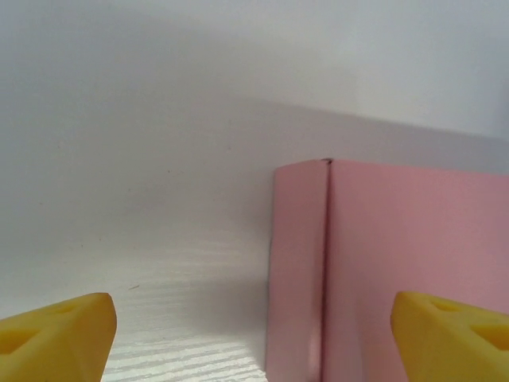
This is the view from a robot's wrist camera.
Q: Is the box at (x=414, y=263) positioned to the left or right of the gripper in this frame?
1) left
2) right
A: 2) right
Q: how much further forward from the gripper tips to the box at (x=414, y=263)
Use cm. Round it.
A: 2 centimetres
